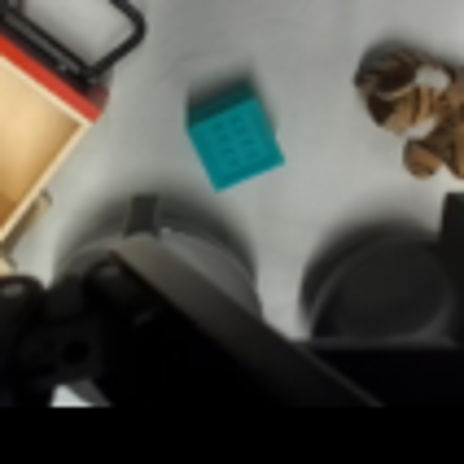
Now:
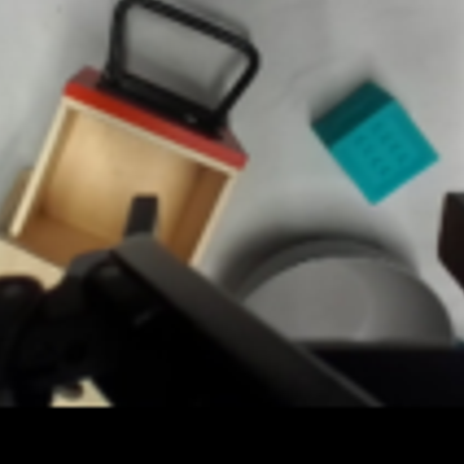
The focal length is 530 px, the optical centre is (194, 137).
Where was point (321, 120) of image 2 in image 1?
[195, 105]
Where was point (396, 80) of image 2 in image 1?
[271, 86]
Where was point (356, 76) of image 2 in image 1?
[236, 73]
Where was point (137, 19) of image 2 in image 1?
out of view
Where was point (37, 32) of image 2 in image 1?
out of view
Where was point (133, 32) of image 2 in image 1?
out of view
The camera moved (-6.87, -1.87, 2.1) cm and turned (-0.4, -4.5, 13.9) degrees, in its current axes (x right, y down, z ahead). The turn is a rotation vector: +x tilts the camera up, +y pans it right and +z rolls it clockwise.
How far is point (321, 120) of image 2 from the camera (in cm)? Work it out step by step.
In image 1: (195, 105)
Lens distortion: small
With the camera's turn undone = (195, 105) rotated by (0.4, 4.5, -13.9) degrees = (228, 97)
Parallax in x = 228 - 321 = -93 px
Pixels from centre = 228 - 194 = 34 px
Depth = (focal length * move right - pixels from centre * move ahead) / parallax = (530 * (-6.87) - 34 * 2.1) / (-93) = (-3641.1 - 71.4) / (-93) = -3712.5 / (-93) = 39.9 cm
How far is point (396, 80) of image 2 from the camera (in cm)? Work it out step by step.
In image 1: (271, 86)
Lens distortion: small
With the camera's turn undone = (271, 86) rotated by (0.4, 4.5, -13.9) degrees = (298, 59)
Parallax in x = 298 - 396 = -98 px
Pixels from centre = 298 - 194 = 104 px
Depth = (focal length * move right - pixels from centre * move ahead) / parallax = (530 * (-6.87) - 104 * 2.1) / (-98) = (-3641.1 - 218.4) / (-98) = -3859.5 / (-98) = 39.4 cm
